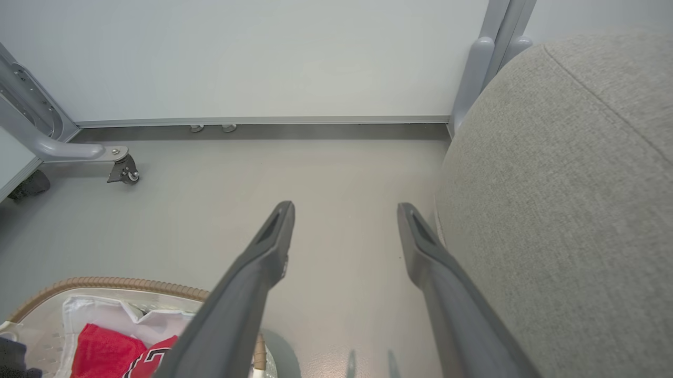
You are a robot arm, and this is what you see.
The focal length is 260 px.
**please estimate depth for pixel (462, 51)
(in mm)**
452 millimeters

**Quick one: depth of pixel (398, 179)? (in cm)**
53.6 centimeters

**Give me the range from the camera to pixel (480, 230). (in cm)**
21.7 centimeters

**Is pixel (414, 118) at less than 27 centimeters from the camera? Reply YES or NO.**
NO

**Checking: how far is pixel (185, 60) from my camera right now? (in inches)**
19.4 inches

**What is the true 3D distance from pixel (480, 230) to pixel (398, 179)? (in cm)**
32.3 centimeters

